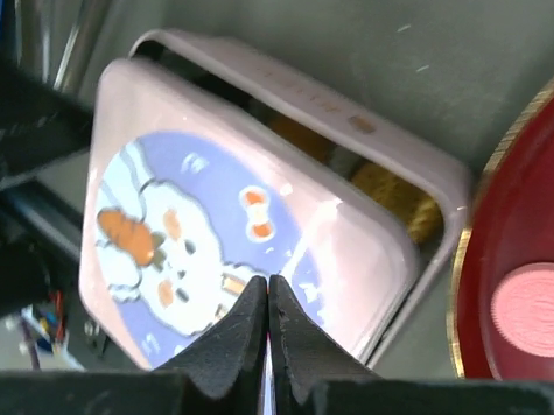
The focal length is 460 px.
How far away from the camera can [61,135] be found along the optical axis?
24.6cm

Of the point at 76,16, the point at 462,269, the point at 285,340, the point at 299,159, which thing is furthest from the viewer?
the point at 76,16

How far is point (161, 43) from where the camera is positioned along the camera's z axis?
9.01 inches

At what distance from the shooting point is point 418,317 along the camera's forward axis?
24.9cm

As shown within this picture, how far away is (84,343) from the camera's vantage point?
419 mm

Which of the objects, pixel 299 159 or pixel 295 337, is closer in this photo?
pixel 295 337

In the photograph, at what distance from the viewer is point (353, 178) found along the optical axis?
0.710 feet

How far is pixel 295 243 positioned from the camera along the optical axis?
196 millimetres

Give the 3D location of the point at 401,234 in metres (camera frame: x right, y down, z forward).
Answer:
(0.049, 0.011, 0.179)

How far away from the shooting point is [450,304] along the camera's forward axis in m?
0.211

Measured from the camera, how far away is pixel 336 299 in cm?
19.2

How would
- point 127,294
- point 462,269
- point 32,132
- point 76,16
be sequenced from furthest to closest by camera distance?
1. point 76,16
2. point 127,294
3. point 32,132
4. point 462,269

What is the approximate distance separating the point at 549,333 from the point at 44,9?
1.270 feet

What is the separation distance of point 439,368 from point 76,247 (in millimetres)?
311

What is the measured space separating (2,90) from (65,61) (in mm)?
134

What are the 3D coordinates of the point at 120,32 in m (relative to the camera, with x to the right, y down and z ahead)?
(-0.105, -0.118, 0.310)

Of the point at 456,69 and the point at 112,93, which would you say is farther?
the point at 112,93

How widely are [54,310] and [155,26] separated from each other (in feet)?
0.938

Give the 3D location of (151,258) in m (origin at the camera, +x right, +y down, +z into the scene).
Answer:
(-0.070, 0.028, 0.253)

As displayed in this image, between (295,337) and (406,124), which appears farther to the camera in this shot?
(406,124)

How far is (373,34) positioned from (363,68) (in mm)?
16

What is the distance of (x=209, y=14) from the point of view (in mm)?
271

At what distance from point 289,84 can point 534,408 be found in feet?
0.699
